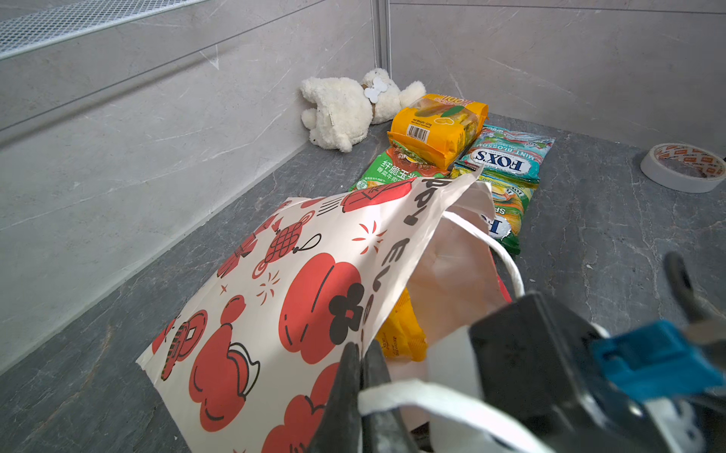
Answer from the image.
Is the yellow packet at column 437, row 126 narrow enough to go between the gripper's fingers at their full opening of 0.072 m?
no
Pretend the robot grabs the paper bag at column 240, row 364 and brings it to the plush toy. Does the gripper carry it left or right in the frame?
right
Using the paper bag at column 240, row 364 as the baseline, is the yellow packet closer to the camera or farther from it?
farther
